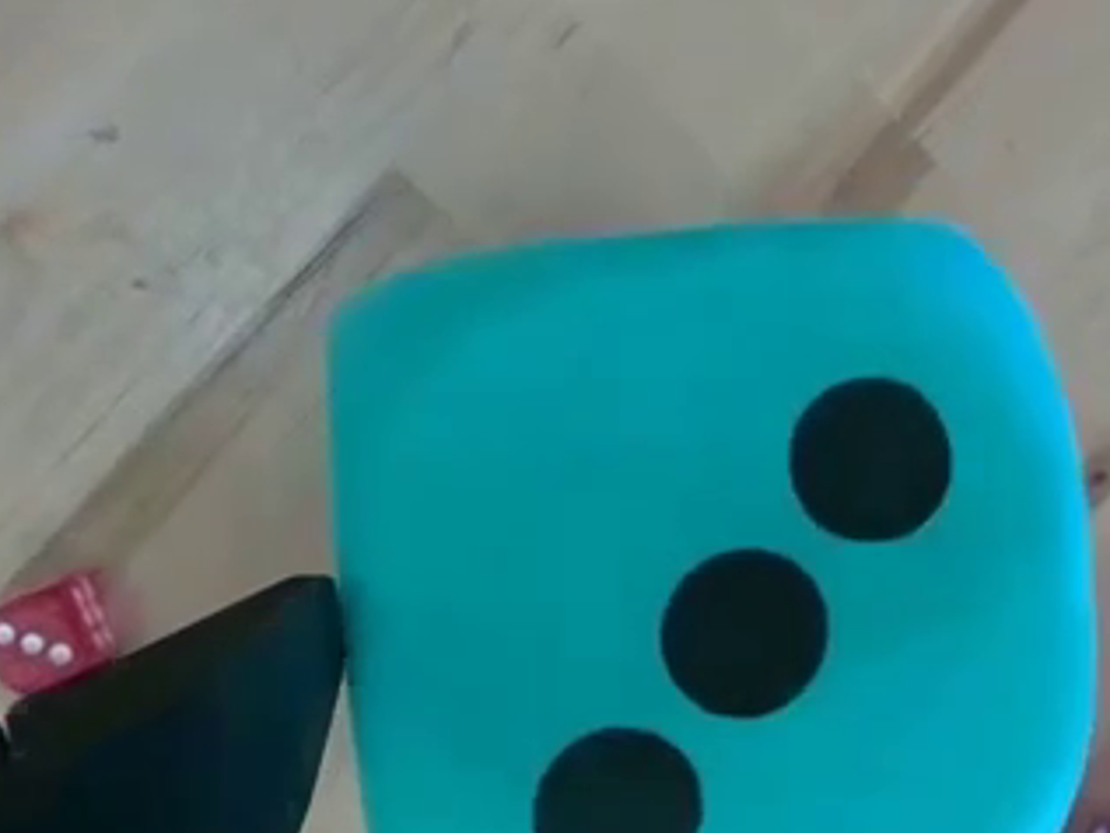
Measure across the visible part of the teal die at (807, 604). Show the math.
Physical size ~ 7.4 cm
Endpoints: (352, 647), (1087, 578)
Size in pixels = sqrt((1087 - 352)**2 + (647 - 578)**2) = 738 px
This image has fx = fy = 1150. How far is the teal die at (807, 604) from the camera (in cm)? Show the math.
Depth = focal length * physical size / size in pixels = 1150 * 7.4 / 738 = 11.5 cm
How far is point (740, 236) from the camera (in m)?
0.115
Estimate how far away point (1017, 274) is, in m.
0.202
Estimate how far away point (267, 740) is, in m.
0.091
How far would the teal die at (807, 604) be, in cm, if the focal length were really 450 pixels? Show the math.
Depth = focal length * physical size / size in pixels = 450 * 7.4 / 738 = 4.5 cm
